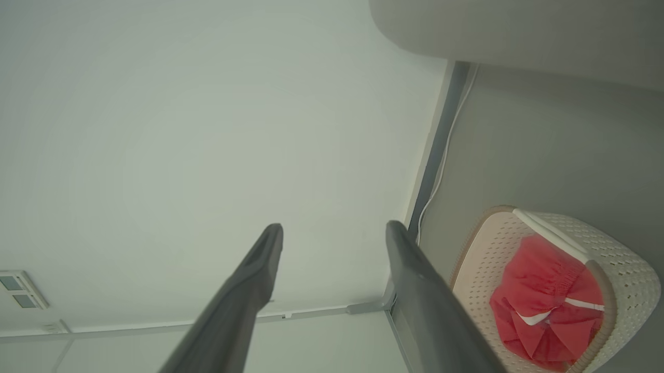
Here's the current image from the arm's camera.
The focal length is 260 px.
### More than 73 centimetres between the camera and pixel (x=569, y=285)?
No

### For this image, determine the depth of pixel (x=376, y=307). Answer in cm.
111.0 centimetres

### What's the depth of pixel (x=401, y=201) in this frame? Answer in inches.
34.0 inches

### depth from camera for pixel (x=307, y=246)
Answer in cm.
87.6 centimetres

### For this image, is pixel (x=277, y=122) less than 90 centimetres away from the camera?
Yes

